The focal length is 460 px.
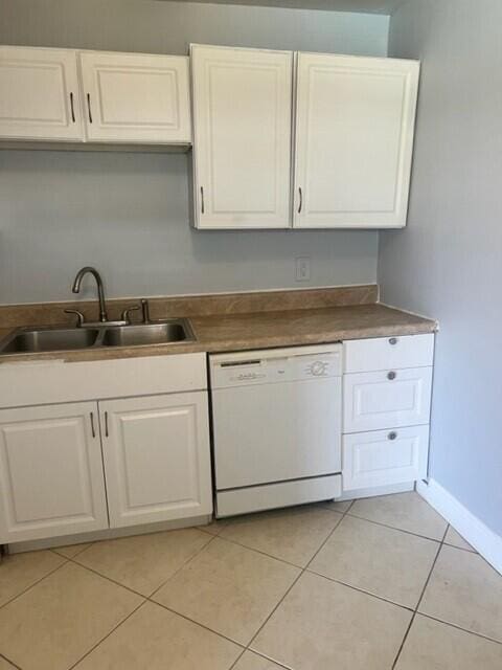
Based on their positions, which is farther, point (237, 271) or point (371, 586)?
point (237, 271)

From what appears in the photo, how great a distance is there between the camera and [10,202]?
2.13 meters

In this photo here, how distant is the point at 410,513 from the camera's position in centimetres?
213

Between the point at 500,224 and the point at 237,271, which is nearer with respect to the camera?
the point at 500,224

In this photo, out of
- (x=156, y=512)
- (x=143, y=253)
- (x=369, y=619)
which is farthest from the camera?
(x=143, y=253)

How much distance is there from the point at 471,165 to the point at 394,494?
1548mm

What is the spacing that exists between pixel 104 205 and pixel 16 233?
0.43 meters

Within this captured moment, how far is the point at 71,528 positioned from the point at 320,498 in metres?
1.09

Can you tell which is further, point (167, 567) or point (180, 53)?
point (180, 53)

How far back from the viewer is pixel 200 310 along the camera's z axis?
239cm

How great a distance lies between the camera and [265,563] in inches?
72.2

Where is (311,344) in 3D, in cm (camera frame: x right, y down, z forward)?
(26, 4, 196)

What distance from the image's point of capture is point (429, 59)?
2.04 metres

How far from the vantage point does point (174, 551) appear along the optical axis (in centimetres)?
191

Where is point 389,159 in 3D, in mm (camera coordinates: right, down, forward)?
(654, -827, 2160)

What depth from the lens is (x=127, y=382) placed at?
180 centimetres

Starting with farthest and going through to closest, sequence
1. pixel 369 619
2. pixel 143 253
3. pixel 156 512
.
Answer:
pixel 143 253 → pixel 156 512 → pixel 369 619

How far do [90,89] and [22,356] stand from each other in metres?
1.10

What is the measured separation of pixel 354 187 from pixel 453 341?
840 millimetres

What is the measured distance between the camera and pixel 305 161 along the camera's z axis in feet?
6.81

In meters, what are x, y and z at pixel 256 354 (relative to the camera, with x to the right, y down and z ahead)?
(0.02, 0.08, 1.89)

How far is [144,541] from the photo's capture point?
1975 mm

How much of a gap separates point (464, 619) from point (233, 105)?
215 cm
